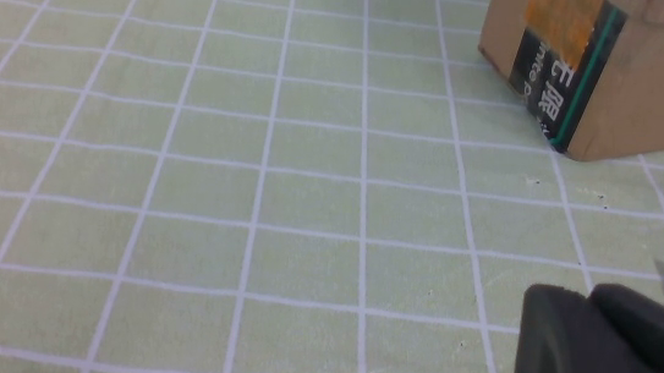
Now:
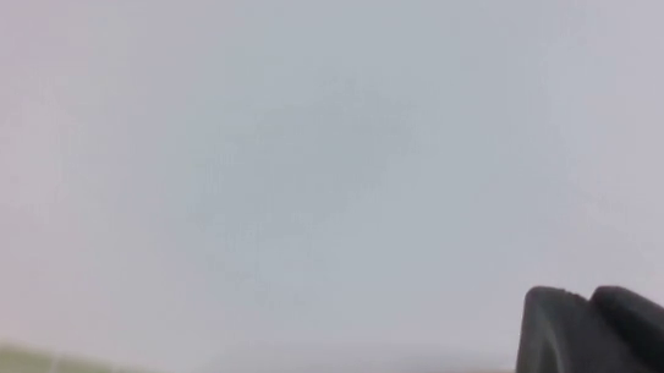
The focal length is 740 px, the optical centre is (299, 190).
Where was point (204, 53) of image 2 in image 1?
out of view
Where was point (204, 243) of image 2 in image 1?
out of view
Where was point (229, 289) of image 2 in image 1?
out of view
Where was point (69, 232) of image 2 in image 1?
out of view
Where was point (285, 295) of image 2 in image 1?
out of view
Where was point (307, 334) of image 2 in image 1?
out of view
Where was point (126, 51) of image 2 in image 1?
out of view
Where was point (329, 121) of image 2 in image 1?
out of view
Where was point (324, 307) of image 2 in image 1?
out of view
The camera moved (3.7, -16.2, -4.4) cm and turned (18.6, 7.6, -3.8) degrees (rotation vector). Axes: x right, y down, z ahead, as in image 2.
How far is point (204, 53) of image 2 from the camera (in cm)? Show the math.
Match in image 1: out of view, so can't triangulate
Estimated depth ≈ 50.2 cm
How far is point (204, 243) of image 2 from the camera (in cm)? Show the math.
Match in image 1: out of view, so can't triangulate
Estimated depth ≈ 56.4 cm
